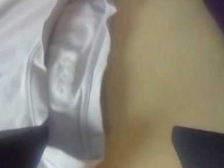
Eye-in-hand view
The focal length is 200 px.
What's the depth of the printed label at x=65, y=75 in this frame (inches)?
8.3 in
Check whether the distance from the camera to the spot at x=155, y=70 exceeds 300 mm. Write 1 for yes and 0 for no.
0
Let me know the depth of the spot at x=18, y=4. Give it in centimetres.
24.9 cm
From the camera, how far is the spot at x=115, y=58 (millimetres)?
213 mm
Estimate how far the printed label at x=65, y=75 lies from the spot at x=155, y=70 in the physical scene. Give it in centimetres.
9.5 cm
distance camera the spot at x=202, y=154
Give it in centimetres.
7.6 cm
